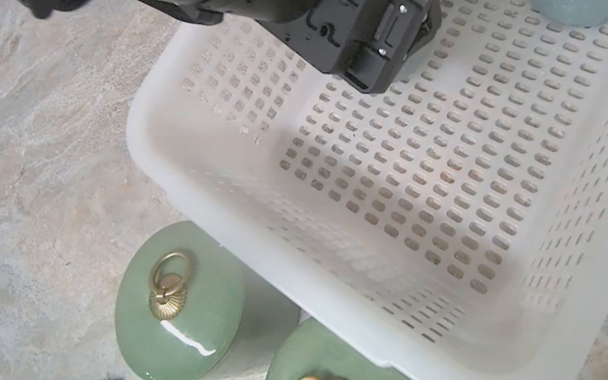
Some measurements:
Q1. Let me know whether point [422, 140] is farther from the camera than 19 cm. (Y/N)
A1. Y

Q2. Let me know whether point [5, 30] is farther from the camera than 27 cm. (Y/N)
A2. Y

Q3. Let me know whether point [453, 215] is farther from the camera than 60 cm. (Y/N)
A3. N

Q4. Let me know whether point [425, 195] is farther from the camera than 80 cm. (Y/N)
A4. N

